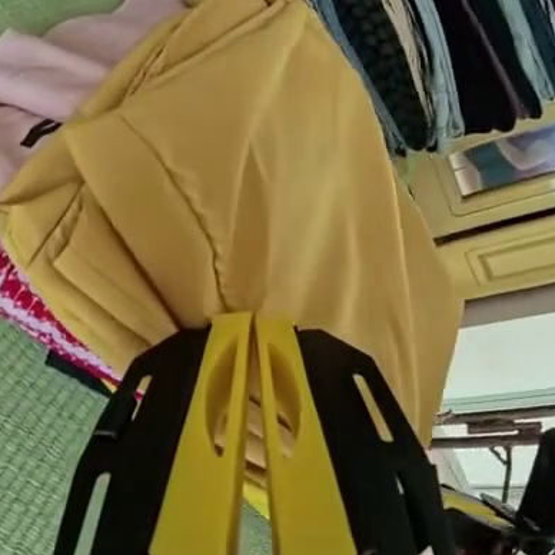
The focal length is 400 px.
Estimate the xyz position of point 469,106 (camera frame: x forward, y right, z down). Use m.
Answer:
(0.733, 0.385, -0.350)

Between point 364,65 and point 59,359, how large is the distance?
71.2 centimetres

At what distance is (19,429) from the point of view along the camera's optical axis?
0.704 ft

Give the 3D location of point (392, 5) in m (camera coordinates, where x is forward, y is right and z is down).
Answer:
(0.654, 0.218, -0.514)

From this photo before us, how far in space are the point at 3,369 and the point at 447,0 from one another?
0.867 m

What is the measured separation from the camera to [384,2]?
652 mm

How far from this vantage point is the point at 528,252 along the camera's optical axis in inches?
57.76

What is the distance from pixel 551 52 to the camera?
24.68 inches

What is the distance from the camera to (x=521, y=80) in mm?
668

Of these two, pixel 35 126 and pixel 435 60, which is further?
pixel 435 60

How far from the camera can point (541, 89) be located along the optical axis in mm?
672

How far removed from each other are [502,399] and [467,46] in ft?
6.238

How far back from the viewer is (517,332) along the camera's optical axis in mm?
1668

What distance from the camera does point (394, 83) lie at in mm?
708

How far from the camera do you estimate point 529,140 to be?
4.152 feet

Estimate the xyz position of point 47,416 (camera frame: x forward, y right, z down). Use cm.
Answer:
(23.2, -15.4, 9.0)

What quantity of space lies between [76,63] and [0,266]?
0.458ft

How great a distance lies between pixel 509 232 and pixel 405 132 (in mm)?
935

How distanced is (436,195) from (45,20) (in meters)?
1.473
